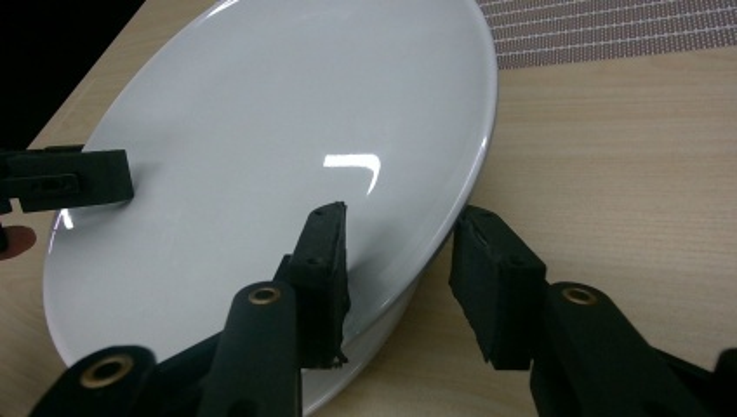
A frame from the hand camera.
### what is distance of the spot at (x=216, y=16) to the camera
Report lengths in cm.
19.1 cm.

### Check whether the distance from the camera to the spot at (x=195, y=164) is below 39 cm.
Yes.

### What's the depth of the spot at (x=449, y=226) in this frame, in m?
0.091 m.

